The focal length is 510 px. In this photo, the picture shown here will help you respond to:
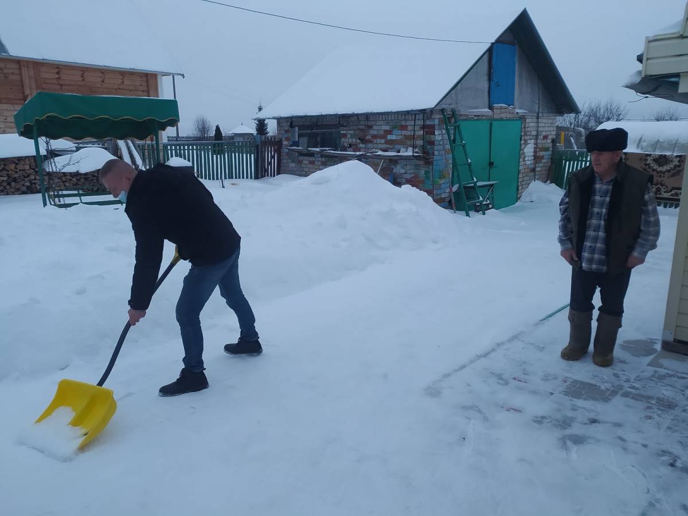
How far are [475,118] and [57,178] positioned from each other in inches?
382

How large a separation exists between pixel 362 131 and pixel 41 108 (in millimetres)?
6871

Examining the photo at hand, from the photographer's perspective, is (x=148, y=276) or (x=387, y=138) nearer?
(x=148, y=276)

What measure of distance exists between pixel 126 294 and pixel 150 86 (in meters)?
13.4

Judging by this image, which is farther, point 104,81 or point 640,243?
point 104,81

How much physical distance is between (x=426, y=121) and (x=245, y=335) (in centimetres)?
820

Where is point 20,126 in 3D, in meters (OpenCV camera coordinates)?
(-5.64, -2.29, 8.82)

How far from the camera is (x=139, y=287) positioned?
3137mm

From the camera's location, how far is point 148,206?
308 centimetres

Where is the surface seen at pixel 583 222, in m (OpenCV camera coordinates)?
(1.76, -0.26, 3.70)

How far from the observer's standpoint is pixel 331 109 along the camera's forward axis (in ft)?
41.9

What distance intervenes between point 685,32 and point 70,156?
11852mm

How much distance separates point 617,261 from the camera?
11.7 ft

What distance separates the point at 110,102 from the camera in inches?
324

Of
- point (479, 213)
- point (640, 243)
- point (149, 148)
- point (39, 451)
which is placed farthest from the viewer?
point (149, 148)

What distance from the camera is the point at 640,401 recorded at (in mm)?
3305

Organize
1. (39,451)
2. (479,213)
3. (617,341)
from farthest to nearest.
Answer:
(479,213)
(617,341)
(39,451)

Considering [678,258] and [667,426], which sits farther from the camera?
[678,258]

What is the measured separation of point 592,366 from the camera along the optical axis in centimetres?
383

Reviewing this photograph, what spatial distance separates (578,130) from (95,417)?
27.2 meters

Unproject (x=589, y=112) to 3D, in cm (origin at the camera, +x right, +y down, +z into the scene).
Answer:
(2749, -1630, 5669)

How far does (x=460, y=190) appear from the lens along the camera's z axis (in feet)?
35.4

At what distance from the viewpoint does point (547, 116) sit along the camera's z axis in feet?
47.3
